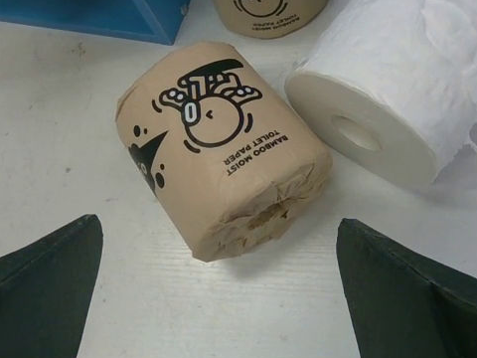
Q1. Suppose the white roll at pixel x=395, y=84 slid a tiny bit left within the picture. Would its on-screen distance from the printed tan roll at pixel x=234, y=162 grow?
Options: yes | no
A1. no

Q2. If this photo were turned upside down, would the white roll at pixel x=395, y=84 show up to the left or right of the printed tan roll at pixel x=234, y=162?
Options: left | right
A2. left

